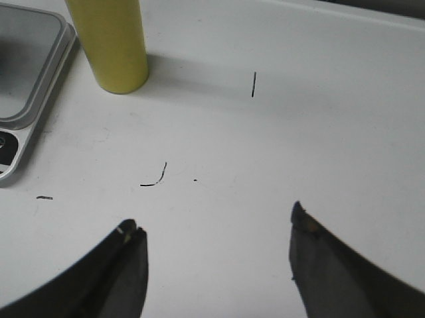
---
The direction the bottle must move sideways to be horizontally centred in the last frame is right.
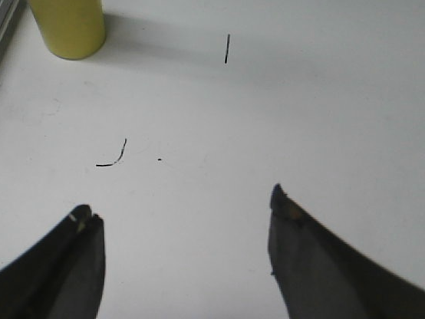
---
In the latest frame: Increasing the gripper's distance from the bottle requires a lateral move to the right.
